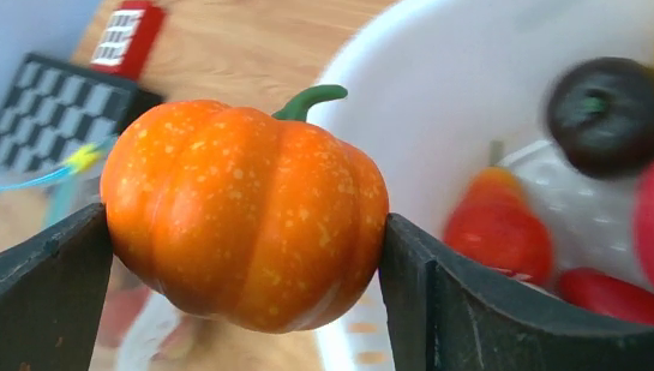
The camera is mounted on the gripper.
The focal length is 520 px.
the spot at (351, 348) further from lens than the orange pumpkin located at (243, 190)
Yep.

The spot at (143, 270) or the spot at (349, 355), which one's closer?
The spot at (143, 270).

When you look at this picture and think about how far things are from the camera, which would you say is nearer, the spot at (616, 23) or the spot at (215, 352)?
The spot at (616, 23).

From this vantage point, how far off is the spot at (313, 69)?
About 46 centimeters.

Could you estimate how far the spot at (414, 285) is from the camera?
About 11 centimeters.

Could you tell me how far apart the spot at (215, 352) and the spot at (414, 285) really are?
About 35 centimeters.

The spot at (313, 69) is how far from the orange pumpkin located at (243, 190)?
About 36 centimeters.

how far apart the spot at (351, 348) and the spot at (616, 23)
About 21 centimeters.

